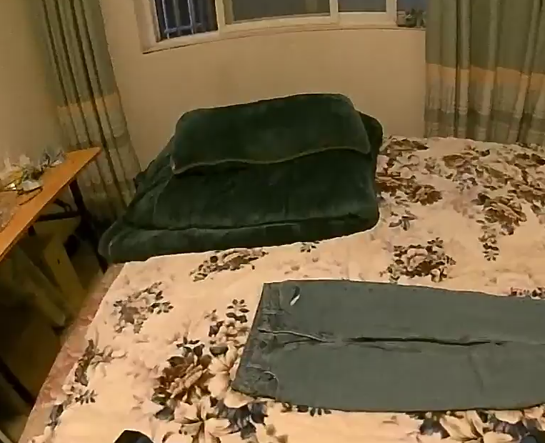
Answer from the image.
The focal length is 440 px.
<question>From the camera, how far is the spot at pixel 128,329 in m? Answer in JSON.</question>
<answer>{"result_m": 1.11}</answer>
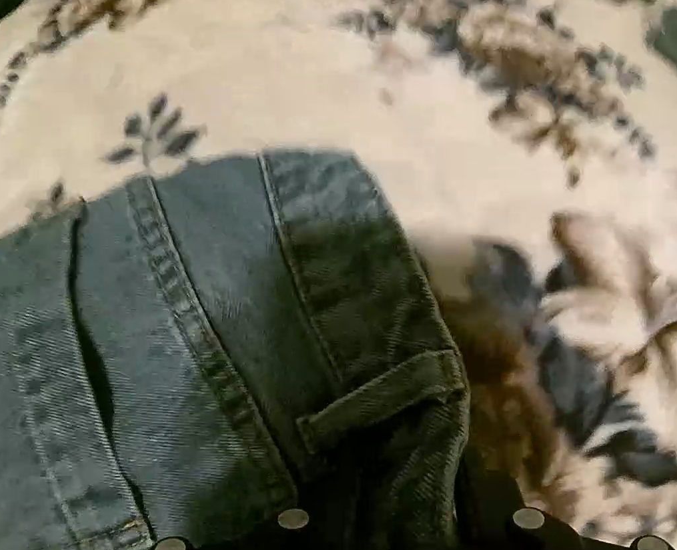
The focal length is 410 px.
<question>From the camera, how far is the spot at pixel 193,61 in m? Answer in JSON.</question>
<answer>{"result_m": 0.26}</answer>
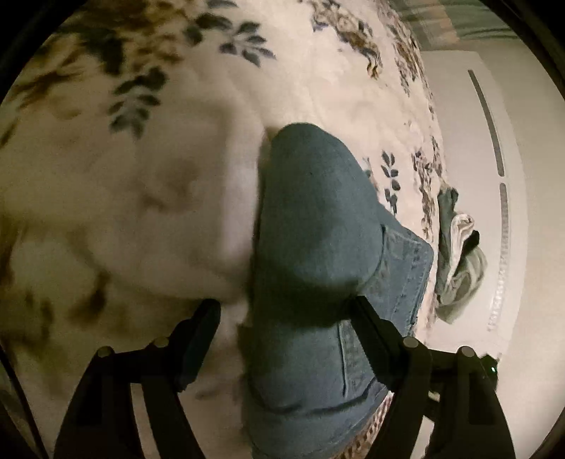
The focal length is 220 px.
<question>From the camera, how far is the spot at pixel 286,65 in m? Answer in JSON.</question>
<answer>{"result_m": 0.13}</answer>
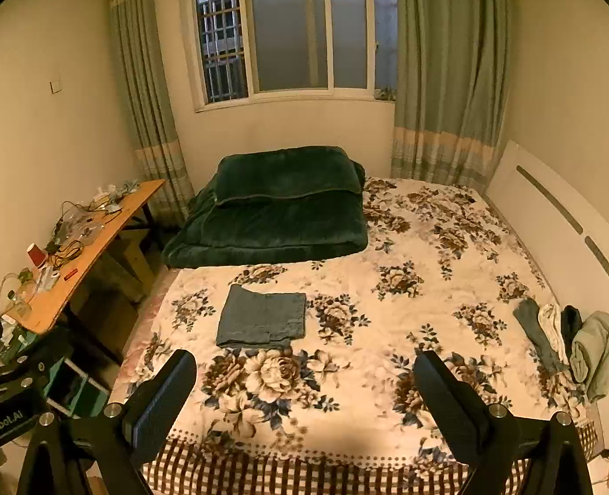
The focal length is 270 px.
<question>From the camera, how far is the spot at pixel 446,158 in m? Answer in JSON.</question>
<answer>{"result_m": 1.65}</answer>
